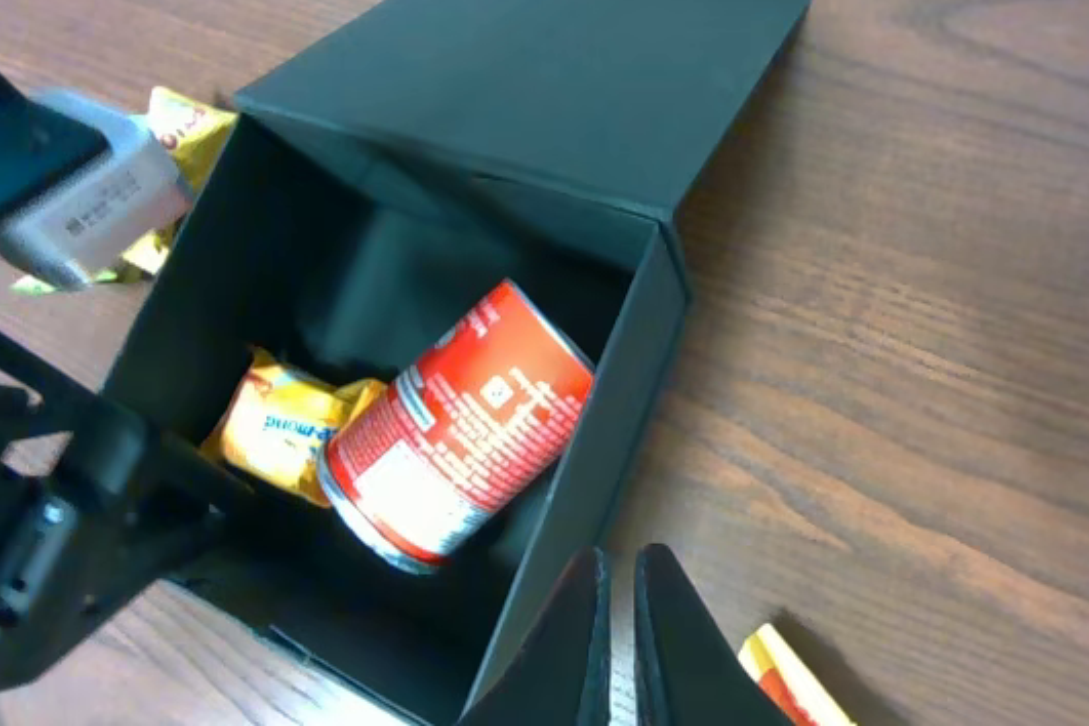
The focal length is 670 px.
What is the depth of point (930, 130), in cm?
29.9
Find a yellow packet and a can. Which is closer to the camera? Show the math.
Yellow packet: at (288, 411), depth: about 29.9 cm
Can: at (444, 450), depth: about 23.6 cm
Compare the depths: 23.6 < 29.9
Closer: can
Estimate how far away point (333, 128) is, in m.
0.27
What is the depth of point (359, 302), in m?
0.34
